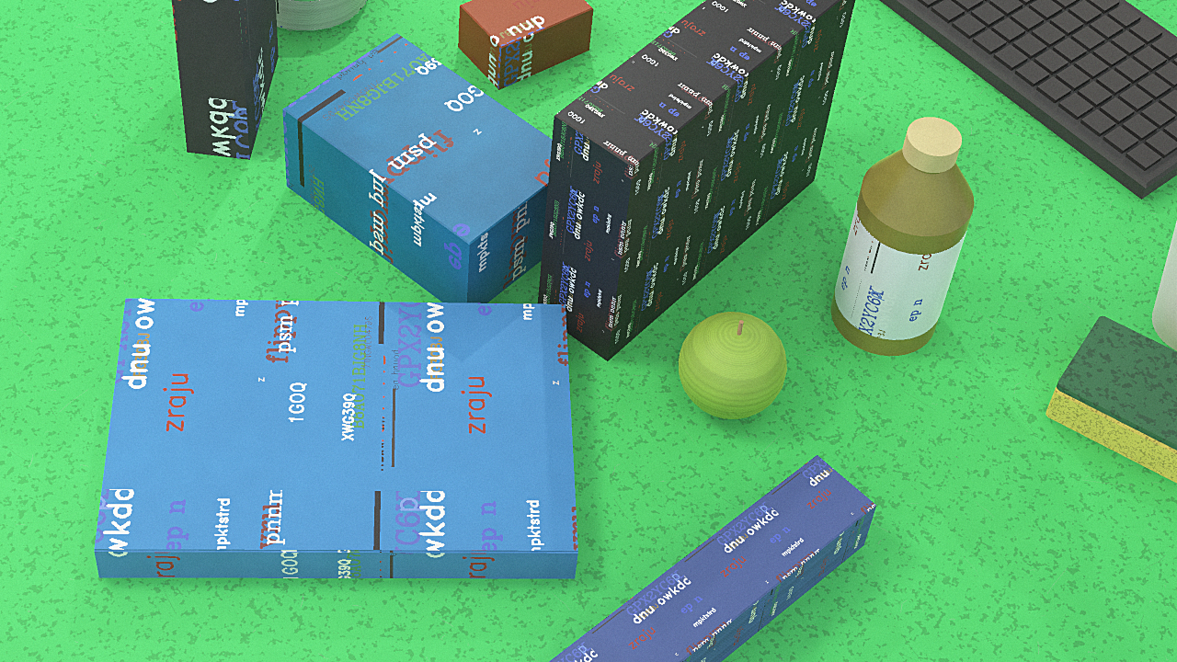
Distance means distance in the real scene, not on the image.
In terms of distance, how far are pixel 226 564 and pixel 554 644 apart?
6.92 inches

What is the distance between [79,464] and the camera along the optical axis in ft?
3.713

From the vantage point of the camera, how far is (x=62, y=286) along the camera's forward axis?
47.68 inches

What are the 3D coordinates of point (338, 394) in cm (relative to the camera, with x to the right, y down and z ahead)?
(-13.7, 3.5, 114.4)

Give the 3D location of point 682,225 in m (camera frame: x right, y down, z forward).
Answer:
(0.053, -0.060, 1.180)

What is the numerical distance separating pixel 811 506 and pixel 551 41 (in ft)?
1.292

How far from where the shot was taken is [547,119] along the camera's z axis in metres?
1.330

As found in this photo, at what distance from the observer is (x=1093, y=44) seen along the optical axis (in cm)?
139.0

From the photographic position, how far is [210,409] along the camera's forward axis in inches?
44.52

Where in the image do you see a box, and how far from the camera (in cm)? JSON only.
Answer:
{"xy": [522, 36], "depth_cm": 132.2}

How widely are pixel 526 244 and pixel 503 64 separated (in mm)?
159

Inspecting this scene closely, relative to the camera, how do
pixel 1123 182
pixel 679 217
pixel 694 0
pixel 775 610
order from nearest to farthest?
pixel 775 610, pixel 679 217, pixel 1123 182, pixel 694 0

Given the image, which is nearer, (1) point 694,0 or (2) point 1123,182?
(2) point 1123,182

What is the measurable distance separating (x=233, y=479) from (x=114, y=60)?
36.1 centimetres

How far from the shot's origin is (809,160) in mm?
1285

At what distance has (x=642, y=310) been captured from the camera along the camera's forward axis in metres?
1.203

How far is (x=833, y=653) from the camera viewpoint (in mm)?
1092

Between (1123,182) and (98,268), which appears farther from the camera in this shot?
(1123,182)
